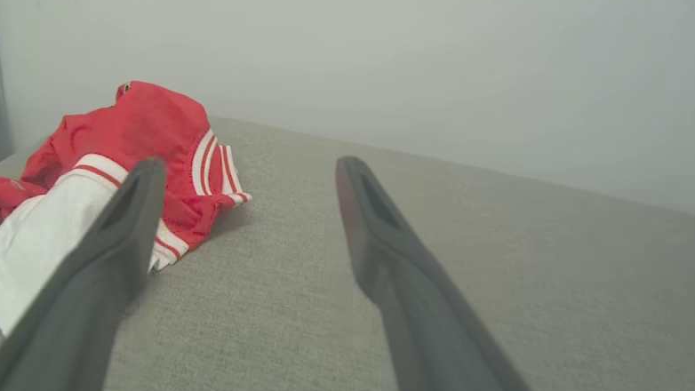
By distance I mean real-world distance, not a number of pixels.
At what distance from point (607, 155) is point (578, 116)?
8.0 cm

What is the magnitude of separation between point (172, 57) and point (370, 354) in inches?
23.29

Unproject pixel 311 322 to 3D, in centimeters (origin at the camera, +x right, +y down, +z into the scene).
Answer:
(-2.3, 7.9, 28.5)

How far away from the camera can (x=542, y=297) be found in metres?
0.35

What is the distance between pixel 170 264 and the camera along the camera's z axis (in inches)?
11.64

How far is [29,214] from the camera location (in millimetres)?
252

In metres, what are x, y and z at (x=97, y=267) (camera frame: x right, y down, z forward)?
(-0.042, 0.013, 0.070)

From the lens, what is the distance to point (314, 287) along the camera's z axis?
309 millimetres

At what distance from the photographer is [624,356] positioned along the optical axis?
32.1cm

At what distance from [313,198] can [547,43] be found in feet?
1.50

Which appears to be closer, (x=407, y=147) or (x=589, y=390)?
(x=589, y=390)

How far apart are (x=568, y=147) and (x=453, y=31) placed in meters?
0.26

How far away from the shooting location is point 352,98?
697 millimetres

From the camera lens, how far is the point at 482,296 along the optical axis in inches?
13.30

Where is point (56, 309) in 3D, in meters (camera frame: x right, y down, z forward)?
(-0.044, 0.018, 0.062)

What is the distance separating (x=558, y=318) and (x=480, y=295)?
0.05 metres

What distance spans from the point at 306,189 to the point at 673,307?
29.6 cm

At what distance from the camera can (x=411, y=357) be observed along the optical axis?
2.79 inches

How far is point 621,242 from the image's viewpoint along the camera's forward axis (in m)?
0.45

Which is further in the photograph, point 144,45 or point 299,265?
point 144,45

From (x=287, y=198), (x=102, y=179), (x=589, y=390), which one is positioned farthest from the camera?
(x=287, y=198)

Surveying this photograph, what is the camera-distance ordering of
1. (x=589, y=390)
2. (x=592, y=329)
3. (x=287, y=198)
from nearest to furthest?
(x=589, y=390), (x=592, y=329), (x=287, y=198)

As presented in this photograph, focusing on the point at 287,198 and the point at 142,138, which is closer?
the point at 142,138
